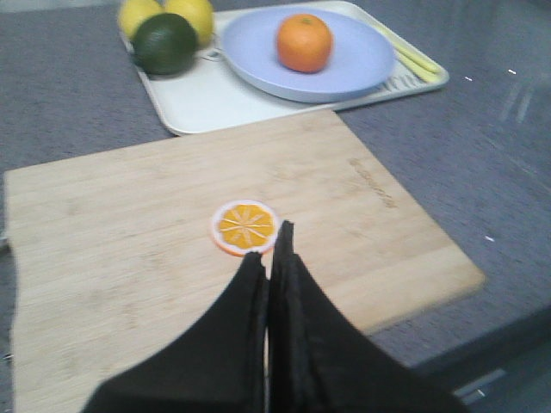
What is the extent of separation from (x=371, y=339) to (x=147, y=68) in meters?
0.385

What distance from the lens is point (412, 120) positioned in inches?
19.58

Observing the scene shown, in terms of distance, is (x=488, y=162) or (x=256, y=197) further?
(x=488, y=162)

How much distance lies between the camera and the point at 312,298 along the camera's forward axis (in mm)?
94

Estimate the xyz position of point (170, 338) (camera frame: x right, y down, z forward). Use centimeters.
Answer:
(-6.8, 9.7, 27.2)

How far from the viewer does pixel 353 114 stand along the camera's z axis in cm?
49.8

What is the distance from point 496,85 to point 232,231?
0.439 m

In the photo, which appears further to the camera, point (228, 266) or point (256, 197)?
point (256, 197)

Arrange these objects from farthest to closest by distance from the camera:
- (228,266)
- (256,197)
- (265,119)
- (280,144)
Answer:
(265,119) > (280,144) > (256,197) > (228,266)

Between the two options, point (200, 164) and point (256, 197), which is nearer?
point (256, 197)

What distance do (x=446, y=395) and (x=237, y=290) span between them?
50 millimetres

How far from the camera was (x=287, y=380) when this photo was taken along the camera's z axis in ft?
0.256

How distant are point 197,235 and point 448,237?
204 mm

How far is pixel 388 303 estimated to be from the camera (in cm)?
30.5

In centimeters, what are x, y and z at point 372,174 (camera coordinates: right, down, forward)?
(9.1, -1.2, 39.9)

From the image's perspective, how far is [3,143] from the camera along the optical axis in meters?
0.414

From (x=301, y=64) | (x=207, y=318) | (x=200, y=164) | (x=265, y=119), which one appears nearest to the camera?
(x=207, y=318)

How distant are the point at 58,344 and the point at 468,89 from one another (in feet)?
1.756

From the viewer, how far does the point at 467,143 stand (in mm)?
471

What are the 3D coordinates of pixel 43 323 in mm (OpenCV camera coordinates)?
(-149, 88, 273)

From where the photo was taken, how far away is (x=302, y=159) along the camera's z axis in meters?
0.409

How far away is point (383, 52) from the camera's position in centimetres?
56.8

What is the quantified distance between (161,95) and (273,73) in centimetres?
14.6
